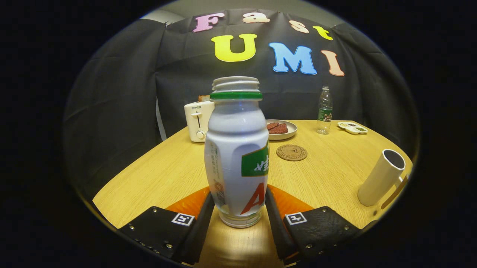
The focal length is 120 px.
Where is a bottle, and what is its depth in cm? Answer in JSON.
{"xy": [236, 153], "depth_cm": 8.3}
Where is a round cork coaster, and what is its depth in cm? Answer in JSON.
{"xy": [290, 152], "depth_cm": 34.6}
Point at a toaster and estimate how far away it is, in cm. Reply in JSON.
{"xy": [199, 109], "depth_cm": 37.2}
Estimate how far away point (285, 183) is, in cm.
23.4
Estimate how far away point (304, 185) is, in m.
0.216
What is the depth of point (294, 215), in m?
0.067
